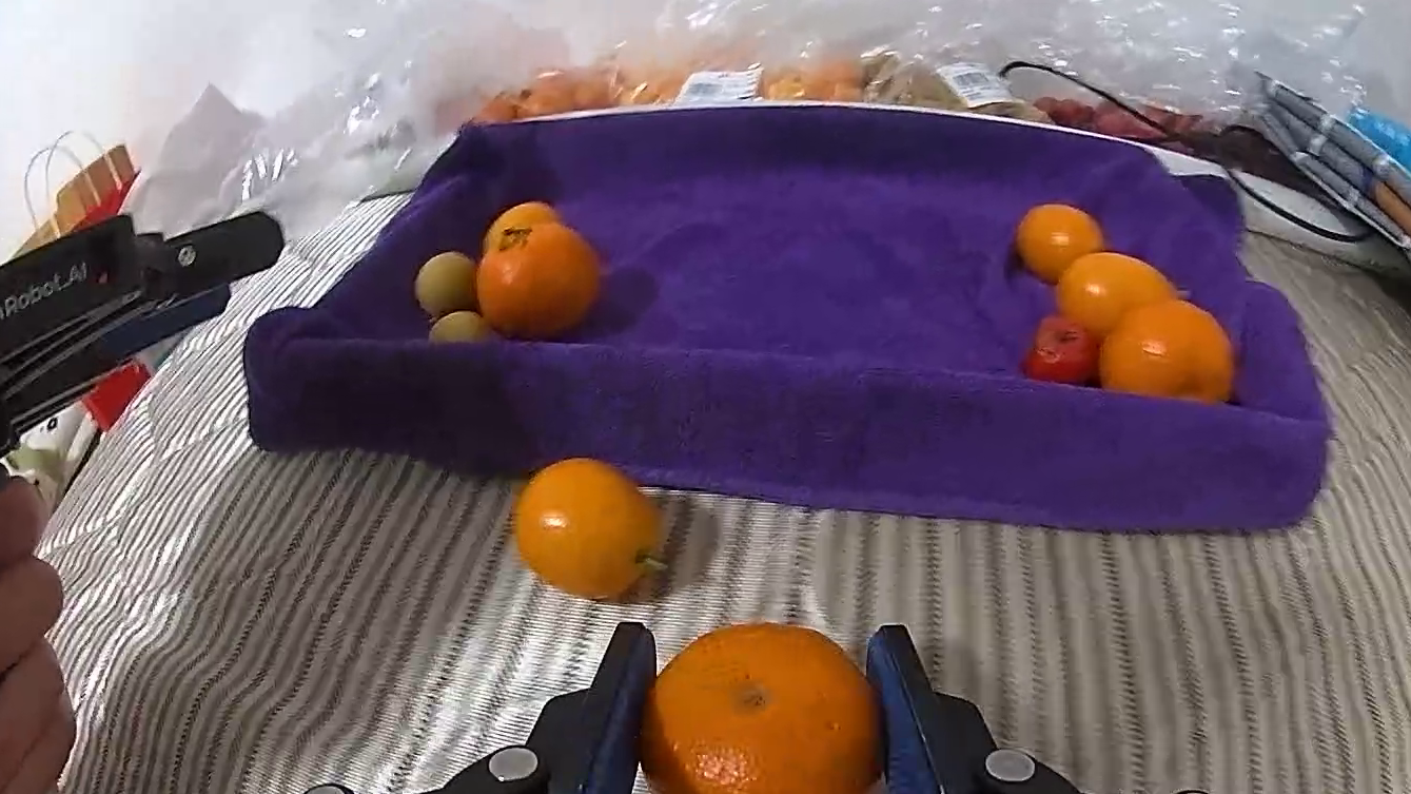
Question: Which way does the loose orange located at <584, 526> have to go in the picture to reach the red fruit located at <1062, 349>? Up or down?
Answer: up

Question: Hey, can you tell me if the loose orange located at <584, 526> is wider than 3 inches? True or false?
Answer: False

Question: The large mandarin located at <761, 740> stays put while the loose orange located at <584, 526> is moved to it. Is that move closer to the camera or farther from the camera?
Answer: closer

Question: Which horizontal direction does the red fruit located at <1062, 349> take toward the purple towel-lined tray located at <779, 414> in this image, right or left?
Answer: left

